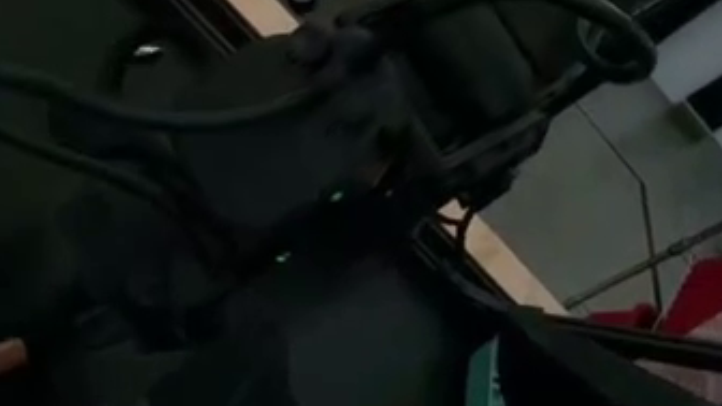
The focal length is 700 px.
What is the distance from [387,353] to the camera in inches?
22.10

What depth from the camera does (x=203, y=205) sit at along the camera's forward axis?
24.8 cm

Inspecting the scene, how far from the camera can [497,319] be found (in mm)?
649

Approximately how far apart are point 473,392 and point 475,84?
0.36 meters

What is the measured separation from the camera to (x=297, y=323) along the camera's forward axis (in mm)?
505

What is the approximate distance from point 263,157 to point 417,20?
3.33 inches

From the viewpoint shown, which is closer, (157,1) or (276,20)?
(157,1)

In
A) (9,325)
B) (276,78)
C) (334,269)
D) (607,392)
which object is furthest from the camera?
(334,269)

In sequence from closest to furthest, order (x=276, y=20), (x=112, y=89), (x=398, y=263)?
(x=112, y=89)
(x=398, y=263)
(x=276, y=20)

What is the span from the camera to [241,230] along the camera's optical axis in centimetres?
24.0

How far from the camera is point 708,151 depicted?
5245 millimetres

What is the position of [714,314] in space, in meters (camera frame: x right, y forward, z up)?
(0.782, 1.571, -0.249)

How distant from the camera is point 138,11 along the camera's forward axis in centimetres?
56.4

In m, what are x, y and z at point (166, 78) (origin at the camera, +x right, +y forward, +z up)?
(-0.154, 0.544, 0.098)

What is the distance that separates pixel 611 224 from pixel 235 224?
3724 mm

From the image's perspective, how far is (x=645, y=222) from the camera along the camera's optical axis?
4.07 meters

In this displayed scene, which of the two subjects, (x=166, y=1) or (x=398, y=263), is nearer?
(x=166, y=1)

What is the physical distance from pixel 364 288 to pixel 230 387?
1.678 feet

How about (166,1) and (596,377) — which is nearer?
(596,377)

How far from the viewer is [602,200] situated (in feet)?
12.52

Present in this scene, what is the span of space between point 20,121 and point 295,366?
239 millimetres

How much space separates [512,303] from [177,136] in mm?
517

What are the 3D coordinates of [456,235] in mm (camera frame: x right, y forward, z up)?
(93, 687, -32)
